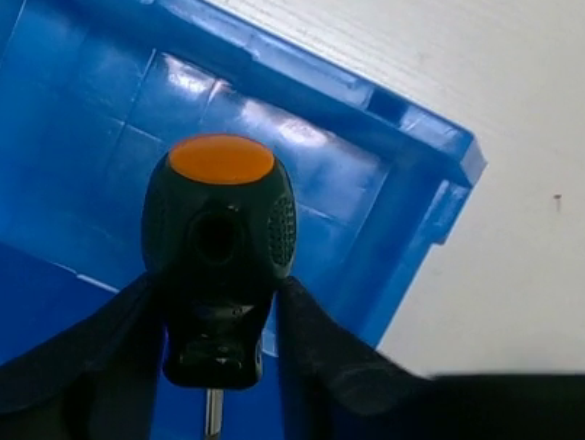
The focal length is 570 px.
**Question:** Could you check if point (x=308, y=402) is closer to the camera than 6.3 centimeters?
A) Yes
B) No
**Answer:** B)

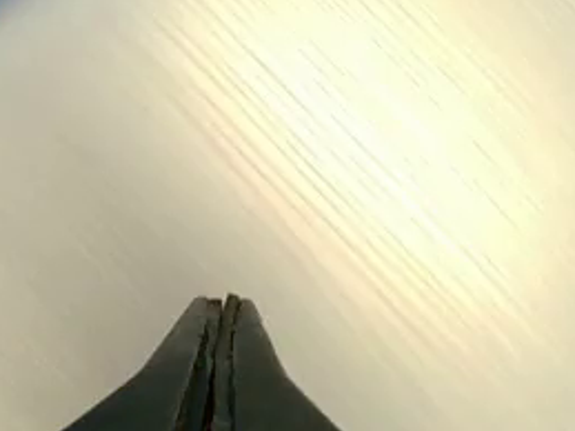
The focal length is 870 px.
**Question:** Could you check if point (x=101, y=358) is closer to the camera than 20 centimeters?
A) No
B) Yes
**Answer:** A)

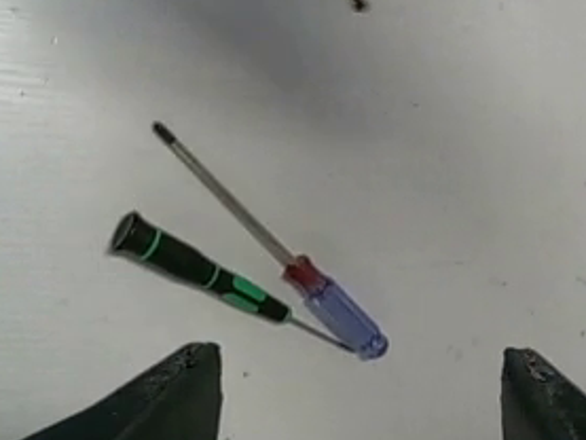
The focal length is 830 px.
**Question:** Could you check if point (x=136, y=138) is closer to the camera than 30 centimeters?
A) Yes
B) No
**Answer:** B)

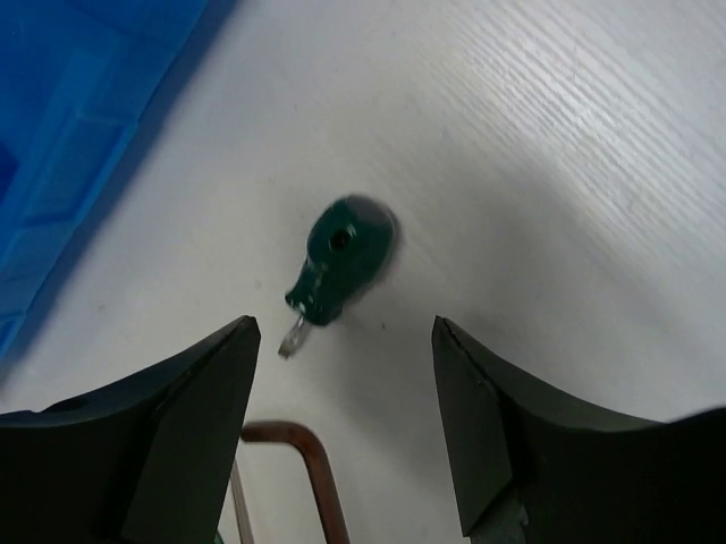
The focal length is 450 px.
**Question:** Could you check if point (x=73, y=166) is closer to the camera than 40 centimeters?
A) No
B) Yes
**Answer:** B)

